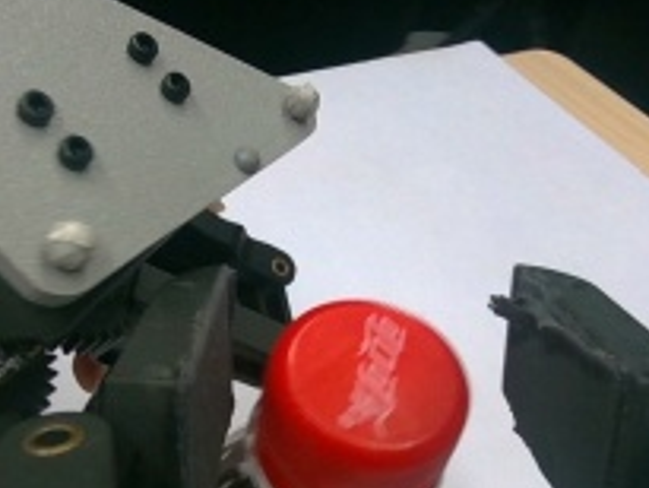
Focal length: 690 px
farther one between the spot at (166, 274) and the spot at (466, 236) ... The spot at (466, 236)
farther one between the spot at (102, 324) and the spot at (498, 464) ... The spot at (498, 464)
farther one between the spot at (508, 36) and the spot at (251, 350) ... The spot at (508, 36)
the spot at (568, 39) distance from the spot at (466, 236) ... 130 centimeters
